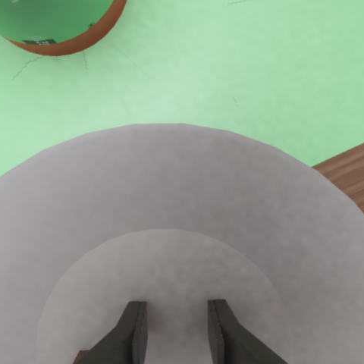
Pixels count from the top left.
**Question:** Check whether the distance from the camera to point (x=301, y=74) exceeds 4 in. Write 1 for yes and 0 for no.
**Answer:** 1

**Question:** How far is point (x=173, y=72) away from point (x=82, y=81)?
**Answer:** Looks like 1.5 in.

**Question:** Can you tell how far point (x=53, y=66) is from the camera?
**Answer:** It's roughly 5.4 in from the lens.

